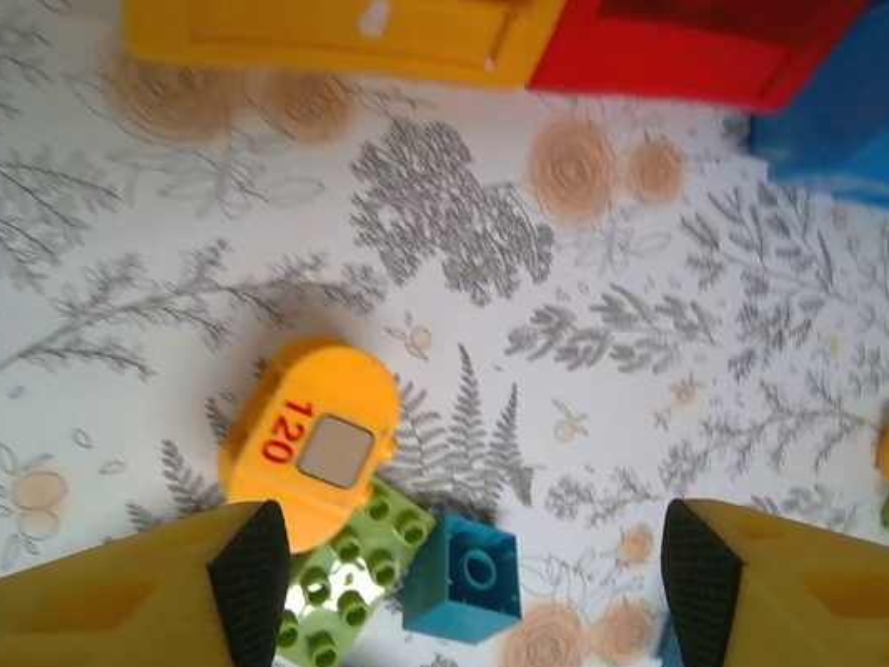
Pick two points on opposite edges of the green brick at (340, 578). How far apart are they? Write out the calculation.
True size ≈ 6.3 cm
Edge pixels: (283, 658), (401, 495)
Size in the image = √((401 − 283)² + (658 − 495)²) = 201 px
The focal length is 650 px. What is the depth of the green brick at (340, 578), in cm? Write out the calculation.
Distance from the camera = focal length × true size / size in the image = 650 × 6.3 / 201 = 20.4 cm
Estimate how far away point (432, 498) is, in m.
0.239
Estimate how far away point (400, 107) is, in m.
0.229
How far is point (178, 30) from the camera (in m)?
0.168
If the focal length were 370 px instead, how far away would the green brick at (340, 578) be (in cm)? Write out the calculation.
Distance from the camera = focal length × true size / size in the image = 370 × 6.3 / 201 = 11.6 cm
